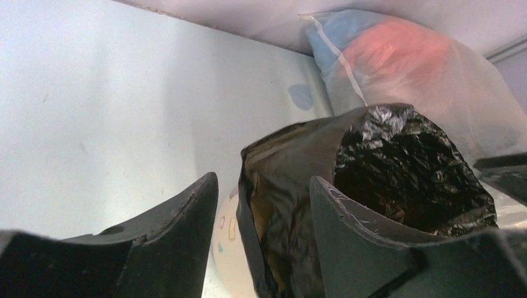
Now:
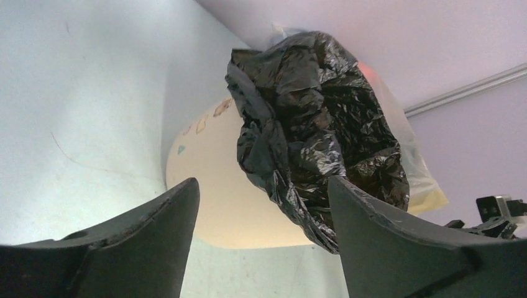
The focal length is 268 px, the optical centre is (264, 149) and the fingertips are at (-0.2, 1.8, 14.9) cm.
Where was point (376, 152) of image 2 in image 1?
[458, 214]
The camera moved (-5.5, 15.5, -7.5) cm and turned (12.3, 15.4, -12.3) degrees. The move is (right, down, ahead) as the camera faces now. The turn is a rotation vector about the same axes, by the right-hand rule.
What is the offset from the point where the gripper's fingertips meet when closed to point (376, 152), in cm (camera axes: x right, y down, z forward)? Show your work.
Same point in image 1: (458, 214)
Lens distortion: small
Without the rotation = (458, 214) rotated by (-12.3, -15.4, 12.3) degrees = (354, 297)
Shift in y = 297 − 152 = 145 px
Pixels from centre = 297 − 149 = 148 px
Depth = (focal length × move down − pixels from centre × move ahead) ÷ shift = (268 × 15.5 − 148 × (-7.5)) ÷ 145 = (4154 − (-1110)) ÷ 145 = 5264 ÷ 145 = 36.3 cm
Right of the camera = (x − centre x) × depth ÷ focal length = (376 − 264) × 36.3 ÷ 268 = 15.2 cm
Down from the camera = (y − centre y) × depth ÷ focal length = (152 − 149) × 36.3 ÷ 268 = 0.4 cm
Offset = (right, down, depth) − fingertips = (15.2, 0.4, 36.3) − (-0.2, 1.8, 14.9) = (15.4, -1.4, 21.4) cm
Between the fingers? no
